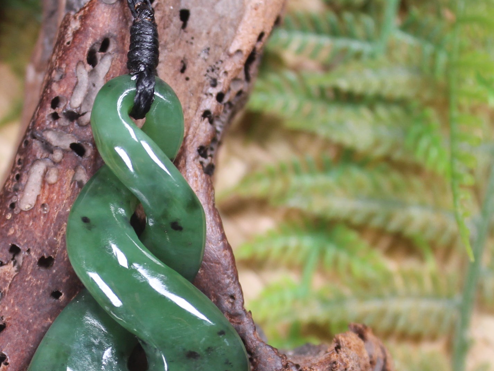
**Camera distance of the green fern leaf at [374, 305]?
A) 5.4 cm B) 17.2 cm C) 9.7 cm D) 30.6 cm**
B

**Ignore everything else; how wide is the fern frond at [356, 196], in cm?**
1.0 cm

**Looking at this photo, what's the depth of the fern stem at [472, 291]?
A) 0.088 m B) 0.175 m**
B

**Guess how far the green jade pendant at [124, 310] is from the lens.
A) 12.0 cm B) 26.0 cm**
A

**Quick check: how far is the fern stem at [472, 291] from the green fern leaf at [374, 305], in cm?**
1.7 cm

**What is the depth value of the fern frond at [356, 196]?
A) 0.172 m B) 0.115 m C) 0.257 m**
A

